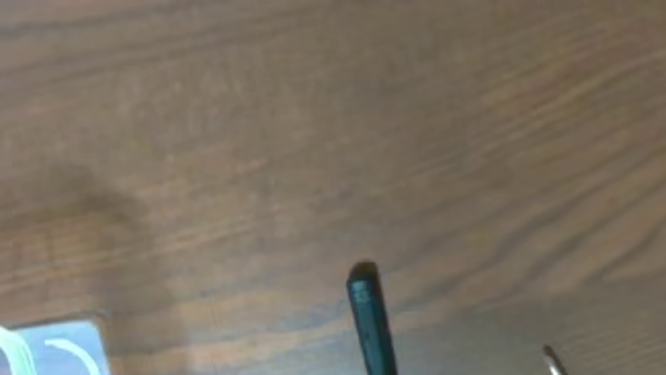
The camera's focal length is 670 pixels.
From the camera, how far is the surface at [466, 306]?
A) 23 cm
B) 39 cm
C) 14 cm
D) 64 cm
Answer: B)
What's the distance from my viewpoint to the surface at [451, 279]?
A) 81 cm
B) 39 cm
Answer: B)
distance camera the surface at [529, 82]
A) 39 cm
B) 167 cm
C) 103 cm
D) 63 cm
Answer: A)
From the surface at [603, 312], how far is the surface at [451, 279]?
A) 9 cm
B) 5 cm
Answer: A)
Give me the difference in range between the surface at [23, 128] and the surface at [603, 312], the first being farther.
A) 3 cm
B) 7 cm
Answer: B)
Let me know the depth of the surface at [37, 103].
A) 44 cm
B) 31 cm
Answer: A)
